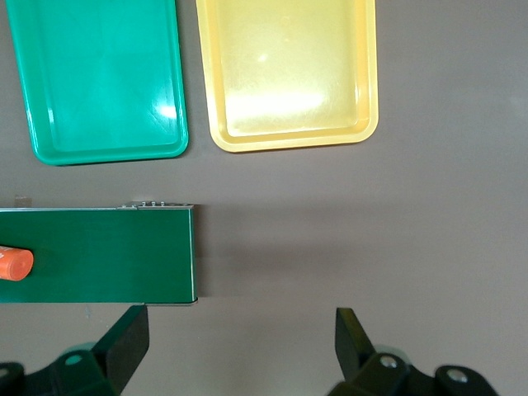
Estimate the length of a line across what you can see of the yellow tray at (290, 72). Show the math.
True size ≈ 26.7 cm
Edges: (205, 76), (376, 71)
Size in the image = √((376 − 205)² + (76 − 71)²) = 171 px
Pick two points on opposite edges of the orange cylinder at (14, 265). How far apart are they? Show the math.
True size ≈ 4.4 cm
Edges: (13, 279), (17, 248)
Size in the image = √((17 − 13)² + (279 − 248)²) = 31 px
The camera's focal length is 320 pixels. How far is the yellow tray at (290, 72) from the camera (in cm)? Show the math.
Depth = focal length × true size ÷ size in the image = 320 × 26.7 ÷ 171 = 50.0 cm
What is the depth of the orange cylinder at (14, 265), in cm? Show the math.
Depth = focal length × true size ÷ size in the image = 320 × 4.4 ÷ 31 = 45.4 cm
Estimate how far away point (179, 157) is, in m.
0.533
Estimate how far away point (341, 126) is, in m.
0.527
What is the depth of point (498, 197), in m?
0.542
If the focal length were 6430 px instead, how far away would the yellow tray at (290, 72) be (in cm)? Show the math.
Depth = focal length × true size ÷ size in the image = 6430 × 26.7 ÷ 171 = 1004.0 cm
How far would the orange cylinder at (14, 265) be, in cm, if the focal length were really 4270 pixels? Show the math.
Depth = focal length × true size ÷ size in the image = 4270 × 4.4 ÷ 31 = 606.1 cm
